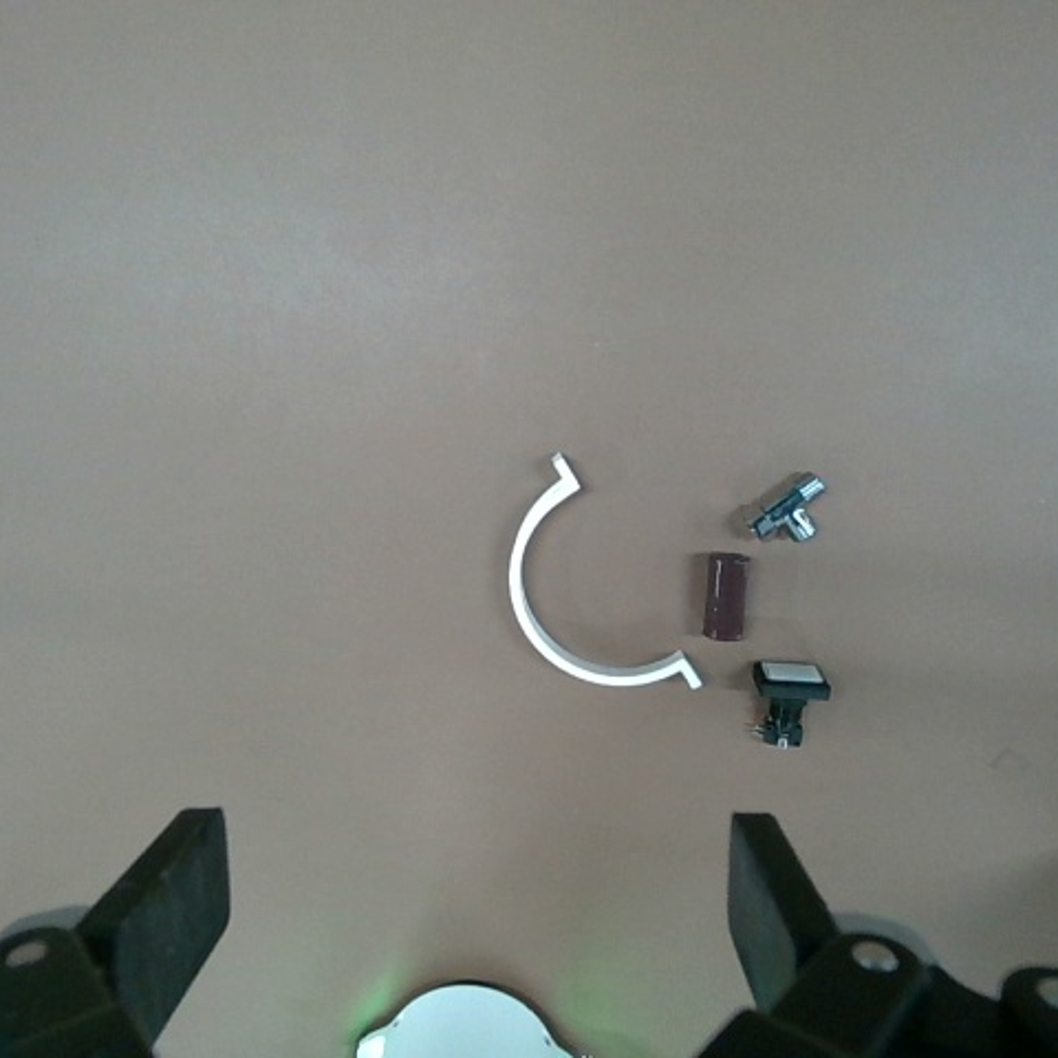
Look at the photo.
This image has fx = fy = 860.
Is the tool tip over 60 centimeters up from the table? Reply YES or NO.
NO
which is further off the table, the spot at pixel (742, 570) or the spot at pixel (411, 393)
the spot at pixel (742, 570)
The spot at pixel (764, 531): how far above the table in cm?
1.9 centimeters
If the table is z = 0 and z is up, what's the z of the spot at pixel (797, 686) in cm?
3.3 centimeters
